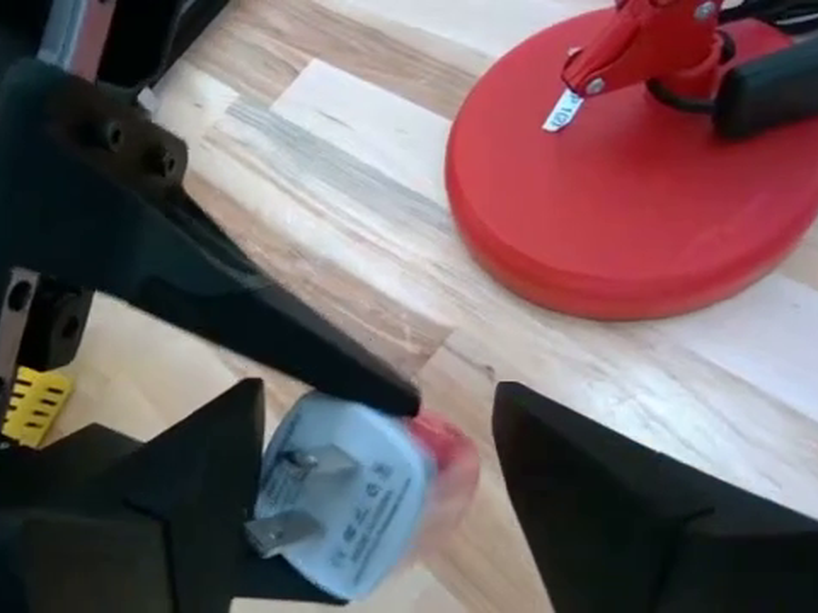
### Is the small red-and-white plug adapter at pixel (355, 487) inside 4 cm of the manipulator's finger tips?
yep

